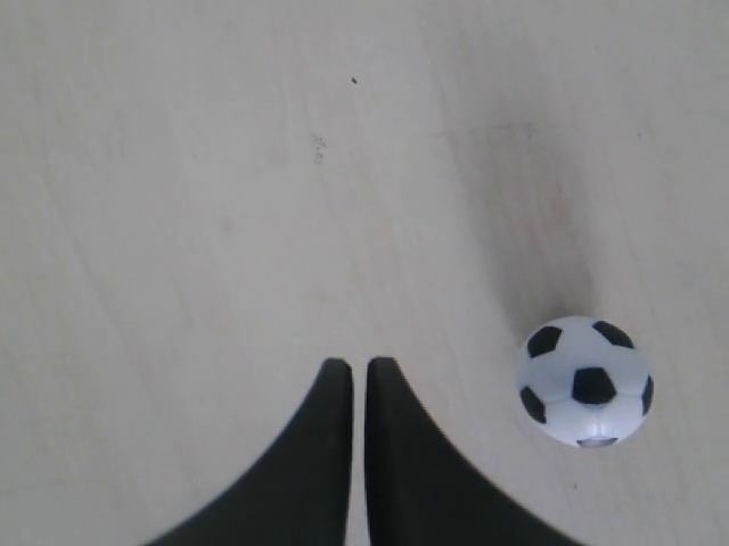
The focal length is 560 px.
### Could you estimate how far the surface at (x=247, y=509) is from the camera (cm)? Round it.
7

### Could you estimate how far the ball at (x=583, y=381) is from the camera (cm)? Round it.
14

### Could you estimate how far the surface at (x=407, y=422) is from the camera (cm)? Round it.
9

### Could you estimate how far the surface at (x=382, y=106) is from the camera (cm)? Round it.
18

### Could you estimate how far the surface at (x=671, y=271) is from the camera (cm)? Round it.
17

### Could you estimate how far the surface at (x=418, y=370) is from the camera (cm)? Round it.
18

